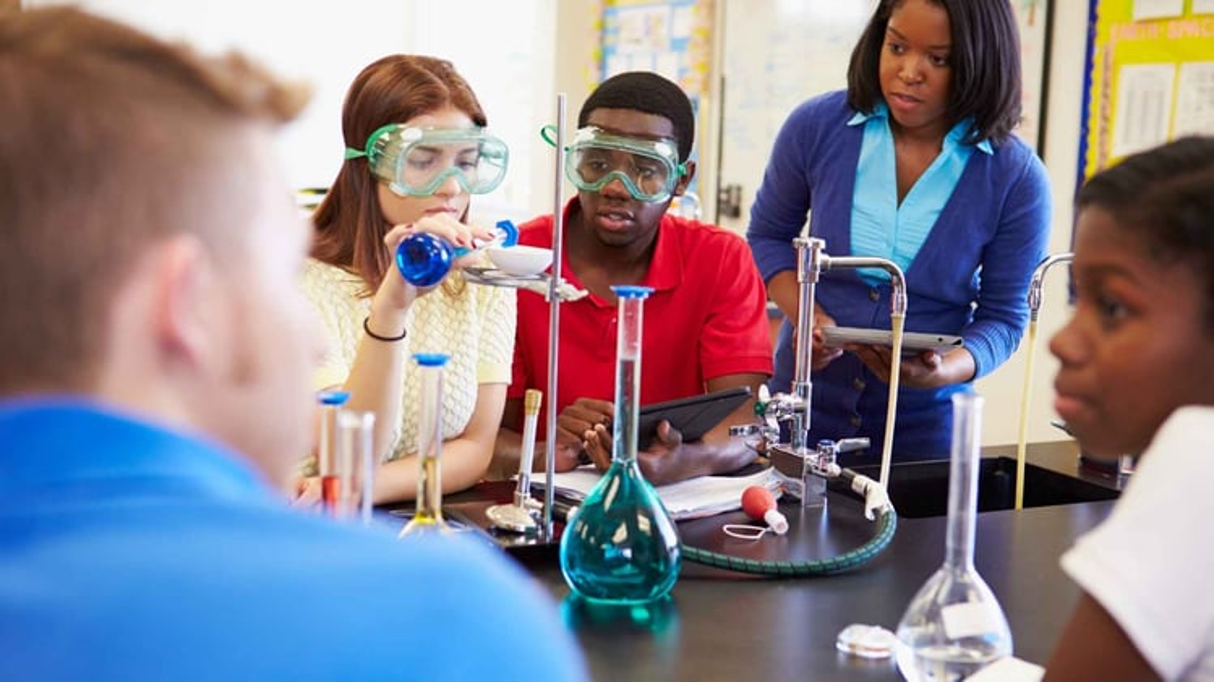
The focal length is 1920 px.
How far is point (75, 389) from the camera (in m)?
1.453
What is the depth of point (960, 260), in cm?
318.4
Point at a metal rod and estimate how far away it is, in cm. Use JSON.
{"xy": [553, 310], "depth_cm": 241.1}
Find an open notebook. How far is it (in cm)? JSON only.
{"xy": [675, 494], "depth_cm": 264.3}
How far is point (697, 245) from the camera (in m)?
3.169
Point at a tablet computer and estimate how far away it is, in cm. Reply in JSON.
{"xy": [887, 339], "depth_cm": 268.8}
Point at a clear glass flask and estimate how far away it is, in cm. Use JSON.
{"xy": [623, 498], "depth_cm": 221.8}
